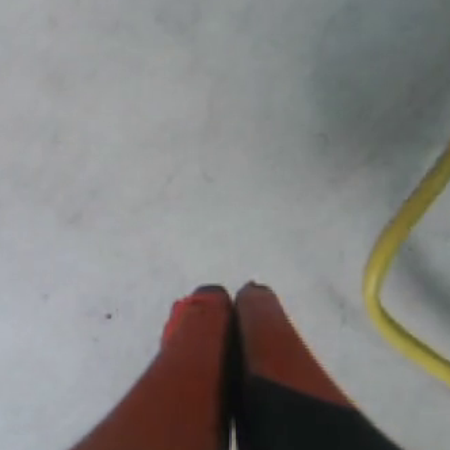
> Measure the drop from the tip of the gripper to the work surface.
Roughly 4.9cm
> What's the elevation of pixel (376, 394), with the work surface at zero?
Roughly 0.0cm
